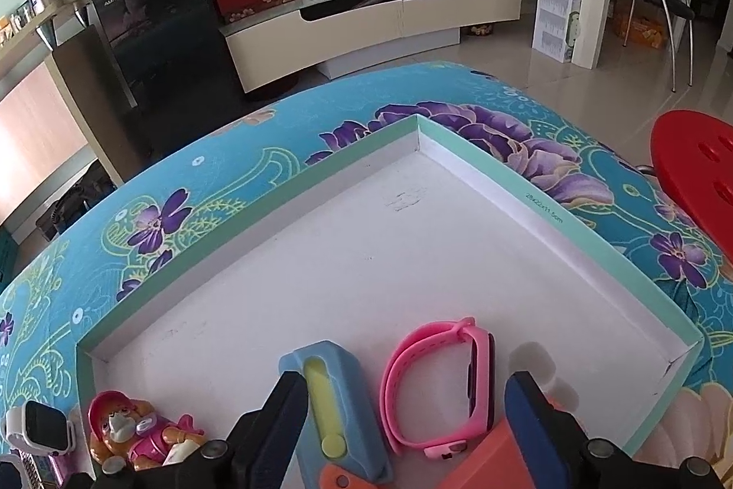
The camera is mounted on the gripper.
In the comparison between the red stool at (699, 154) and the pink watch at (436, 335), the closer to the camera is the pink watch.
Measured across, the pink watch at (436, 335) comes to 4.9 cm.
